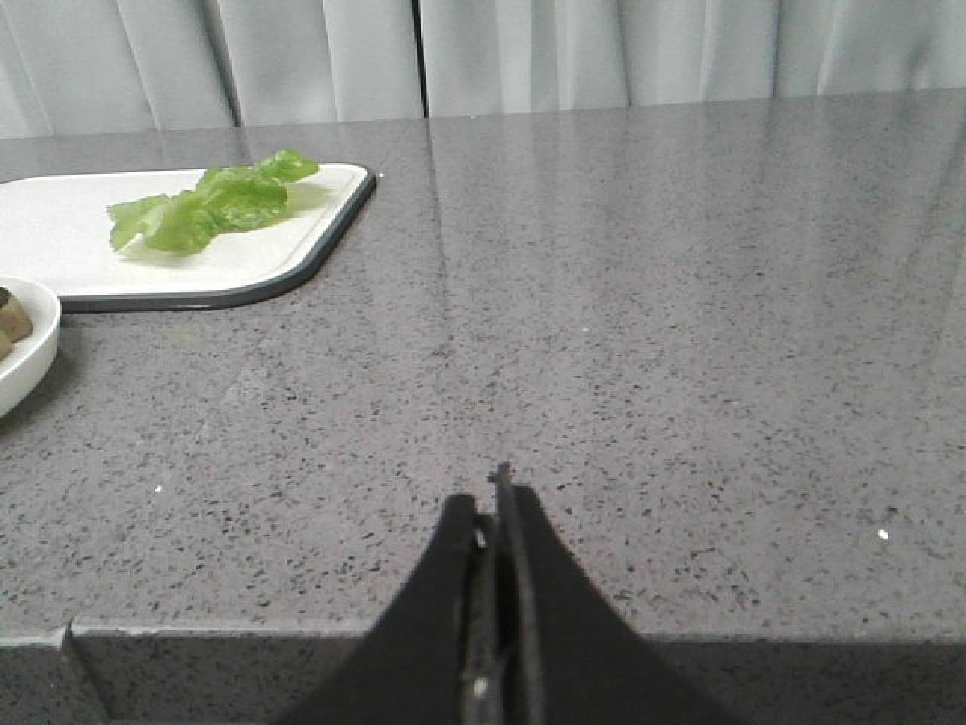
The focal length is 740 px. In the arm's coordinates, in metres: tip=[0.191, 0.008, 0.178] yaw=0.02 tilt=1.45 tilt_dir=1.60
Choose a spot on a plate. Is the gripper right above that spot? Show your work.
Plate: at (32, 355)
Spot straight below the gripper: below the image
Gap right in the image ≈ -0.185 m
Gap up in the image ≈ 0.172 m
Image right, in the arm's axes = (cos(yaw), sin(yaw)) = (cos(0.02), sin(0.02)) = (1.000, 0.020)
Image up, in the arm's axes = (-sin(yaw), cos(yaw)) = (-0.020, 1.000)
Move = gap right × image right + gap up × image up = -0.185 × (1.000, 0.020) + 0.172 × (-0.020, 1.000) = (-0.188, 0.168) m
New position = tip + move = (0.191, 0.008) + (-0.188, 0.168) = (0.003, 0.176) m
Length of the move = √((-0.188)² + 0.168²) = 0.252 m
Lined up (within 0.02 m)? 0.252 ≥ 0.02, so no
